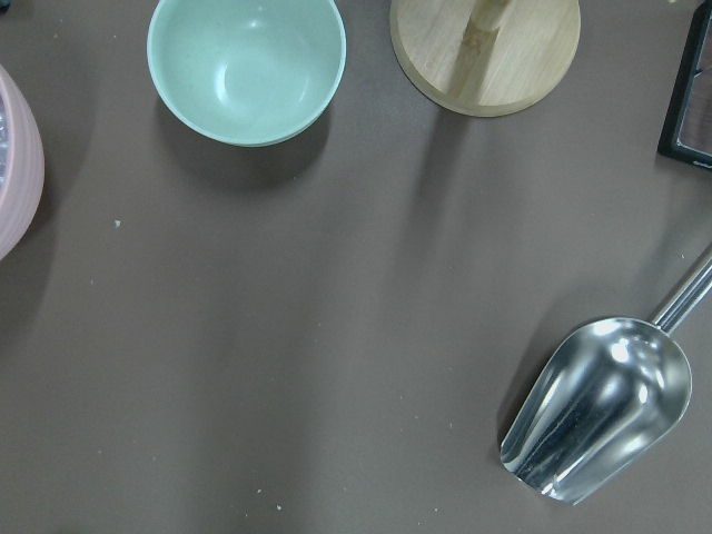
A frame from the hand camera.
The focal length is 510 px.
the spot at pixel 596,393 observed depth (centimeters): 37.3
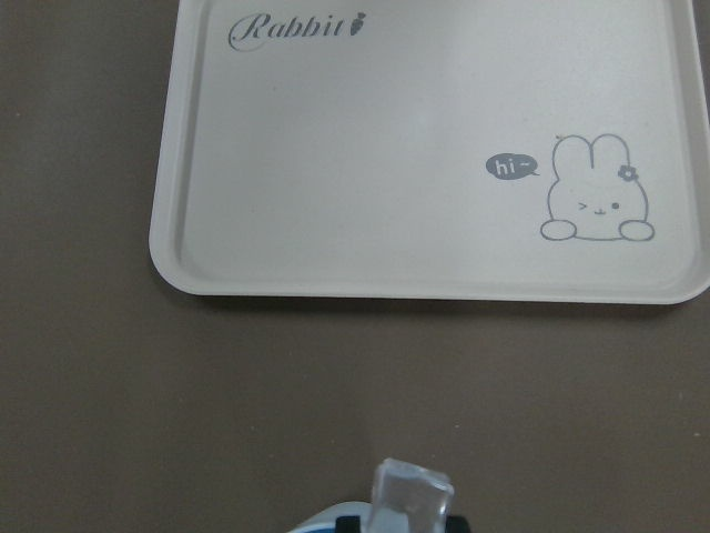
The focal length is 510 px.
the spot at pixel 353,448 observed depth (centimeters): 26.5
